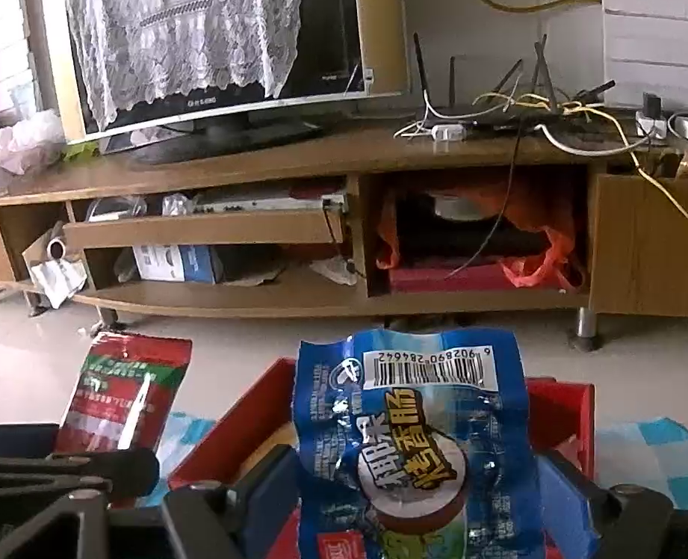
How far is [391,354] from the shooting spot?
148 millimetres

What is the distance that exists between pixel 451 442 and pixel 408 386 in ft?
0.061

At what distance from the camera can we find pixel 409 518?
12.5 cm

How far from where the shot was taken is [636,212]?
2.460 feet

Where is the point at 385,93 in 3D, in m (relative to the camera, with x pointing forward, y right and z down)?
(1.027, 0.073, -0.358)

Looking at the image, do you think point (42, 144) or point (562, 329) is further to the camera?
point (42, 144)

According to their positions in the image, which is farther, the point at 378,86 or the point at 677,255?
the point at 378,86

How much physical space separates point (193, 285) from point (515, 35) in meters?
0.867

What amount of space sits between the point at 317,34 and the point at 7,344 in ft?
3.848

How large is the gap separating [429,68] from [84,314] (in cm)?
109.1

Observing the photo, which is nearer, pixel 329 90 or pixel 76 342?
pixel 329 90

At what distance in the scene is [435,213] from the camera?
3.232 feet

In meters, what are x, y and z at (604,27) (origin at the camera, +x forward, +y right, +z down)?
(0.958, 0.505, -0.525)

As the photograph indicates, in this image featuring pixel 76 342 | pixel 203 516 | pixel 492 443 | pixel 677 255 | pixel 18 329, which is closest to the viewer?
pixel 203 516

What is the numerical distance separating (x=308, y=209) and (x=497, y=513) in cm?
82.0

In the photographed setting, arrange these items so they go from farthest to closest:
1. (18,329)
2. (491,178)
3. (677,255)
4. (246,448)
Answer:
(18,329)
(491,178)
(677,255)
(246,448)

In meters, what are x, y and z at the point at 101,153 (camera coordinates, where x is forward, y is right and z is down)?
(1.502, -0.713, -0.376)

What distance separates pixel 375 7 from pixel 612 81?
0.493m

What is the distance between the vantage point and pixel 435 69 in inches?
45.37

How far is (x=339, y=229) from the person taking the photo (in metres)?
0.903

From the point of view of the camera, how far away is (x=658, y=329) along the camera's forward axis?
97.7 centimetres

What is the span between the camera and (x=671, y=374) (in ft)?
2.809

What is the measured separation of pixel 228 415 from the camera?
0.424 metres
